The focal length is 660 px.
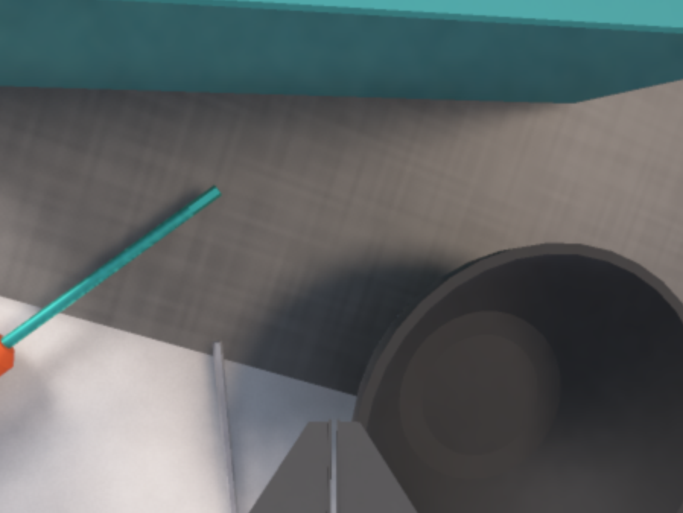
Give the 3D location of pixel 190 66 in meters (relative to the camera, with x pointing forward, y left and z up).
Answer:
(0.155, 0.035, 0.044)

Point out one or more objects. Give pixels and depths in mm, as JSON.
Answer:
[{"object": "bowl", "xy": [543, 422], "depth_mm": 230}]

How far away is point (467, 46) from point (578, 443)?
15.2 cm

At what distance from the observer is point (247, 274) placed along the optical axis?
0.21m

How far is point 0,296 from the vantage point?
0.623ft

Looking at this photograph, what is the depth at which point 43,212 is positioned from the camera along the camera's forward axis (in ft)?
0.62

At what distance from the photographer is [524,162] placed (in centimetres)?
22.3

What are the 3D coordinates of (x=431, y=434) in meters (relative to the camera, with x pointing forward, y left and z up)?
(0.221, -0.031, -0.061)

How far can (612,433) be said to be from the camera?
0.22 m

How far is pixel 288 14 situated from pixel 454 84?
83 mm

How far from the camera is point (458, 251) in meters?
0.22

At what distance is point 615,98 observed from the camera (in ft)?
0.75

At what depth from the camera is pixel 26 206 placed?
0.19m
